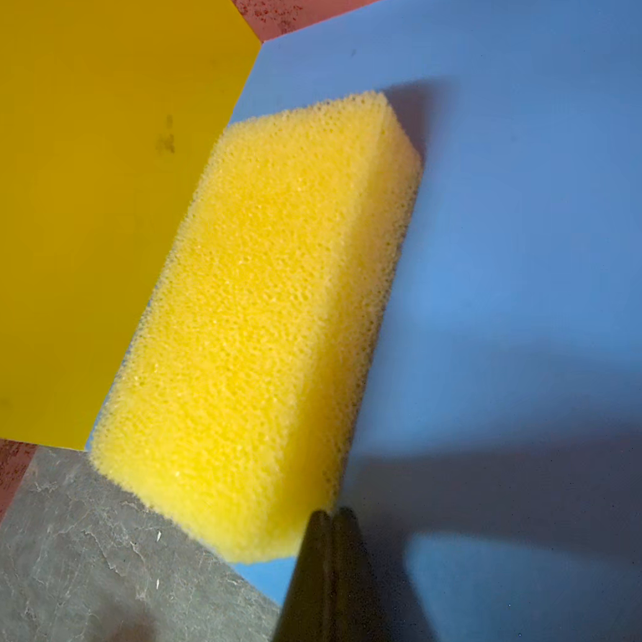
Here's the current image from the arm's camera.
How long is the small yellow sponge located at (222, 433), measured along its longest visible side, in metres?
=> ~0.117 metres
